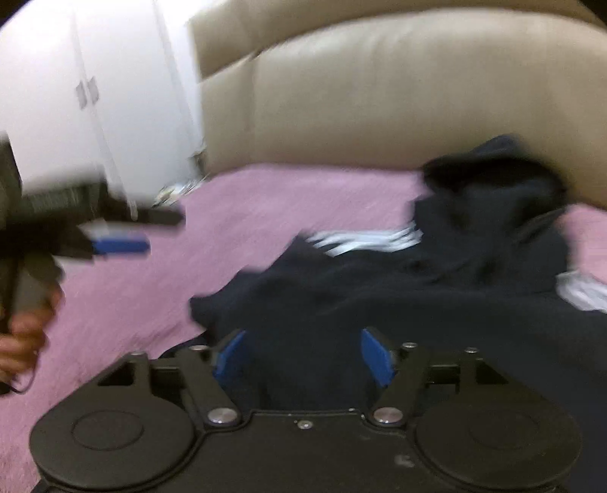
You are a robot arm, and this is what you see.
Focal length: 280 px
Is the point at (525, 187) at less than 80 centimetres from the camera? yes
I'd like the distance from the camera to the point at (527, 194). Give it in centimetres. about 34 centimetres
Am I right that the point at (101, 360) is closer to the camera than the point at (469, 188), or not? yes
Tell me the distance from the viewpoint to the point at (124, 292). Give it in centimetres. about 41 centimetres
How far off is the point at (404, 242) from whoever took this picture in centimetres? about 37 centimetres
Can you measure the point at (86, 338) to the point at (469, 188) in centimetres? about 67 centimetres
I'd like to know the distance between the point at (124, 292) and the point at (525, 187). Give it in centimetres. about 69 centimetres
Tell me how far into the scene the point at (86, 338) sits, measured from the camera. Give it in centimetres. about 33 centimetres
